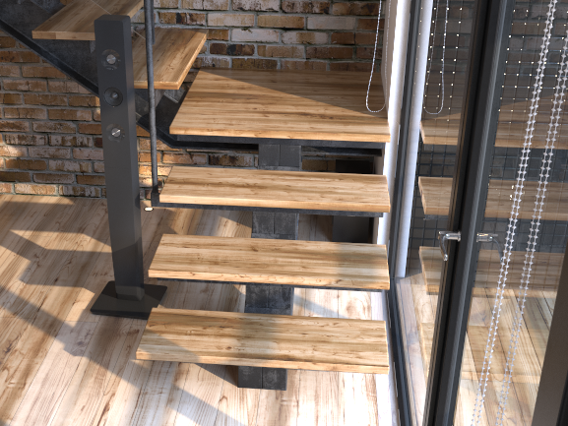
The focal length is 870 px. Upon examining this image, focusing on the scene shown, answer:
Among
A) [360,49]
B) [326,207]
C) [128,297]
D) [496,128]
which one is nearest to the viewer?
[496,128]

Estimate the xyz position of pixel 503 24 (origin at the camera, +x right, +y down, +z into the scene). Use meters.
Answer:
(0.44, -0.38, 1.78)

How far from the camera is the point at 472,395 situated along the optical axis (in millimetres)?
1889

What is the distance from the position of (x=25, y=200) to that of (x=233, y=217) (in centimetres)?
114

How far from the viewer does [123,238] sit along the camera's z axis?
3511mm

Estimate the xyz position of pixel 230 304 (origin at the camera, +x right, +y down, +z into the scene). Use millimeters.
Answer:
(-227, 390, 3696)

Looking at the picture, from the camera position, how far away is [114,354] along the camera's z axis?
3328 mm

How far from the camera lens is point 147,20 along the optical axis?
3213 millimetres

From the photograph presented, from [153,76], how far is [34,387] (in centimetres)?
124

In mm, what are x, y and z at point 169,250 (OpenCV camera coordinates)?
(-439, 144, 3331)

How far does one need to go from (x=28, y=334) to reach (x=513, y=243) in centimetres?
238

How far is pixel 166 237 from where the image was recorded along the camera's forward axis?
343cm

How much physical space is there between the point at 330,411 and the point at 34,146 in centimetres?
235

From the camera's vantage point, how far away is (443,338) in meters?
2.19

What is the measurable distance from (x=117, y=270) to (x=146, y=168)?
1.09 m

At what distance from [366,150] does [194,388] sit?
140cm

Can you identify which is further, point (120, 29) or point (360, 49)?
point (360, 49)

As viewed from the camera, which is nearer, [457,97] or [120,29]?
[457,97]

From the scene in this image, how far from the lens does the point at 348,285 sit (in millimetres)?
3164

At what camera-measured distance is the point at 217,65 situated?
4318 millimetres

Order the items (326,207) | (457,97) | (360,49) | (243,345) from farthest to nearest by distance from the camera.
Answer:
(360,49) → (326,207) → (243,345) → (457,97)

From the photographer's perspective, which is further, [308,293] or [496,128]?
[308,293]

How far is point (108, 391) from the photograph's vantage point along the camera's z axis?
3.12m
